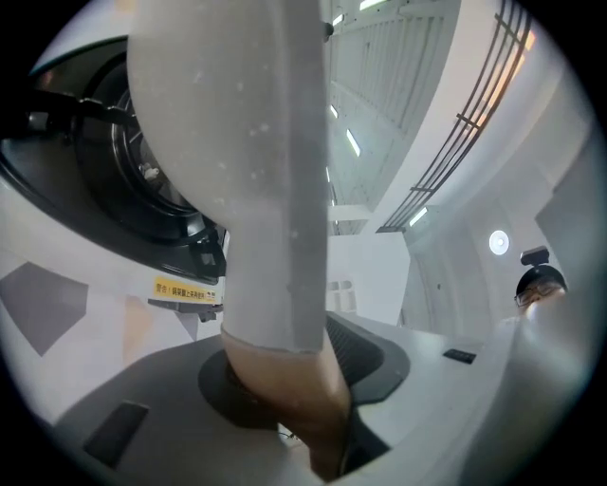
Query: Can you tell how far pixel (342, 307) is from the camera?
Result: 275.0 centimeters
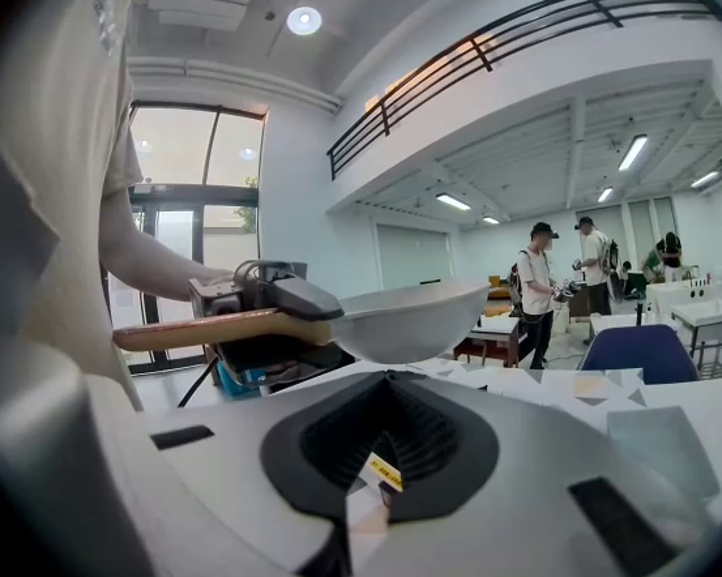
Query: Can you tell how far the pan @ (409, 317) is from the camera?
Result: 19.7 centimeters
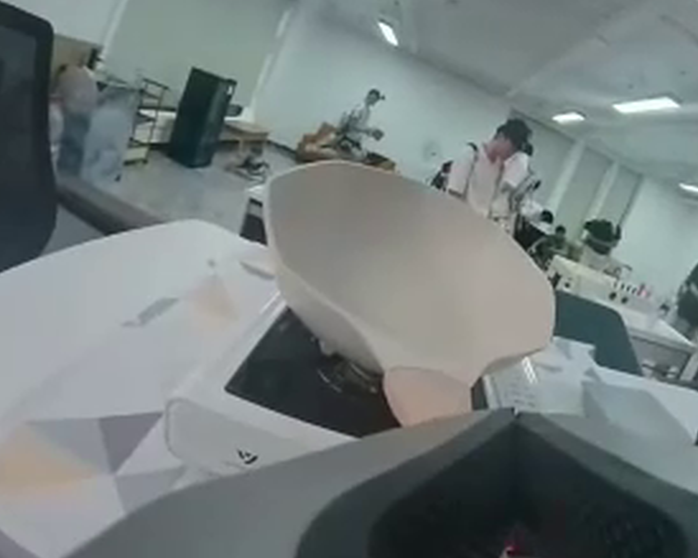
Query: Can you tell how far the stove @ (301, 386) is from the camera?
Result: 32.5 centimeters
